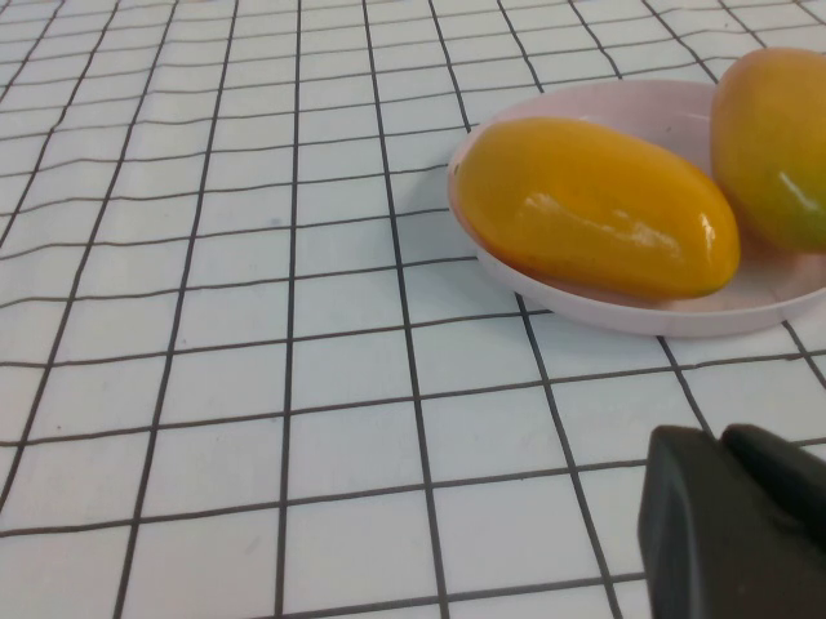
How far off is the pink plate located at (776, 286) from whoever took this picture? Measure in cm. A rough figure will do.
The depth is 31 cm.
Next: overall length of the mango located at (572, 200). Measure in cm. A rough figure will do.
I'd guess 11 cm.
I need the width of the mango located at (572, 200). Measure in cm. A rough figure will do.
6 cm wide.
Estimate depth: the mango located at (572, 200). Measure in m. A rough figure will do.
That's 0.29 m.
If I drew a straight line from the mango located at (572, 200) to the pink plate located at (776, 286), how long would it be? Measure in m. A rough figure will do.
~0.09 m
